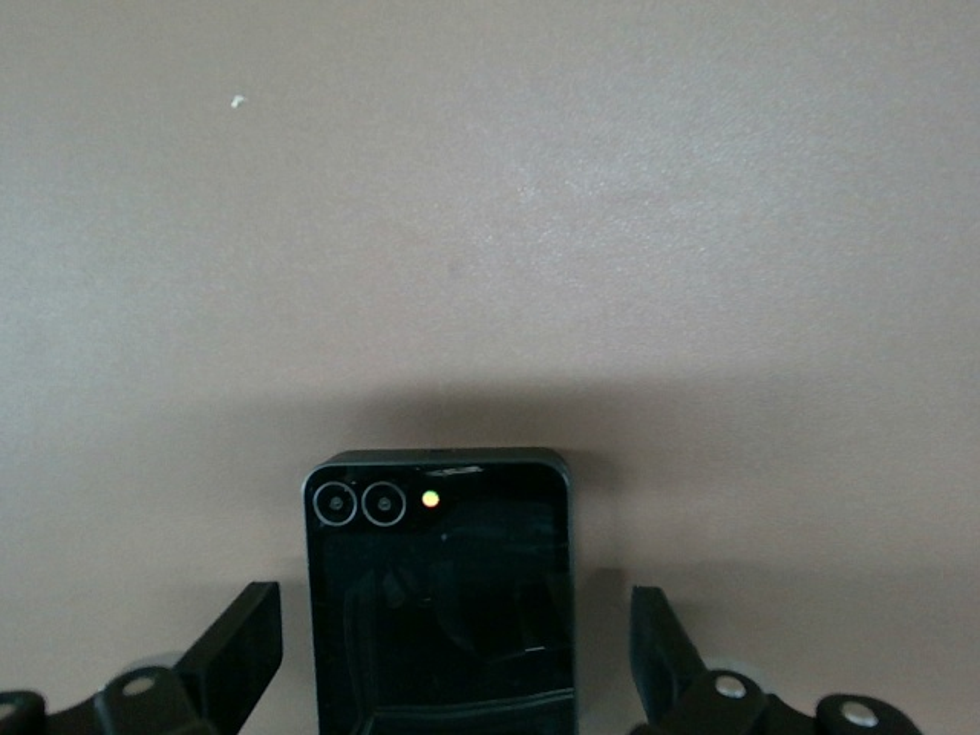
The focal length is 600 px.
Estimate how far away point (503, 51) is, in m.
0.15
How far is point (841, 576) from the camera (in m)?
0.16
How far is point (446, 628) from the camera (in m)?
0.15
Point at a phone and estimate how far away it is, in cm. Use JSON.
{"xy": [440, 547], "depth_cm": 15.2}
